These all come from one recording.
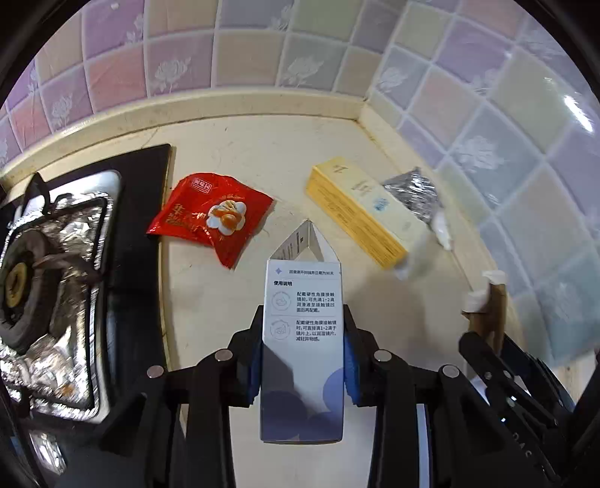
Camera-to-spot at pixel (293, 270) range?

10.5 centimeters

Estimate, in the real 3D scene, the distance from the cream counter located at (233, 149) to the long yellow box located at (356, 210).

17.5 centimeters

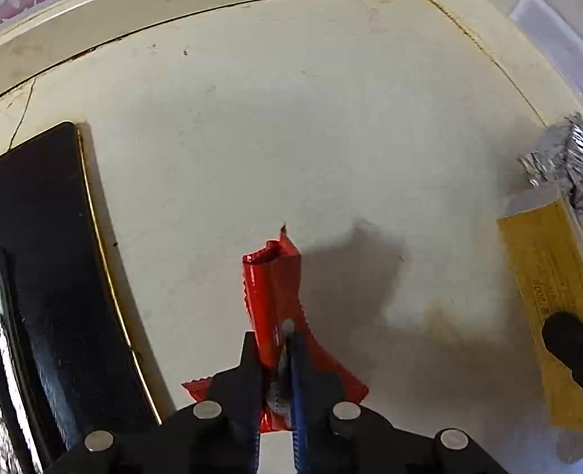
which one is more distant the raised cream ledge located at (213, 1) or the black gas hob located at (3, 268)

the raised cream ledge

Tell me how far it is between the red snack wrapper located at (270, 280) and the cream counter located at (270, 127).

10.2 centimeters

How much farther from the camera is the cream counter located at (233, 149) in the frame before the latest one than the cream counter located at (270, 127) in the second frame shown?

8.4 centimeters

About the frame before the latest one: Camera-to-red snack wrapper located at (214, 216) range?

18.8 centimeters

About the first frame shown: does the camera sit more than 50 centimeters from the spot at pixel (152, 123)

no

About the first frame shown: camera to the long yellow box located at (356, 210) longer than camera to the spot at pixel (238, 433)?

yes

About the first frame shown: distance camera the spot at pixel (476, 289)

22.4 centimeters

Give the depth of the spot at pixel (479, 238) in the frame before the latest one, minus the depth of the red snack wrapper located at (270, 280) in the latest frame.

11.3 centimeters

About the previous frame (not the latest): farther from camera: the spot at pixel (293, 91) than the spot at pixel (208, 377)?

yes

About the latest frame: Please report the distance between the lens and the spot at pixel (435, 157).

18.6 centimeters

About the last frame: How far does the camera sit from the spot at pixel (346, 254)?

15.9 centimeters

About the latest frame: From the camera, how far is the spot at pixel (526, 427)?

13.8 centimeters

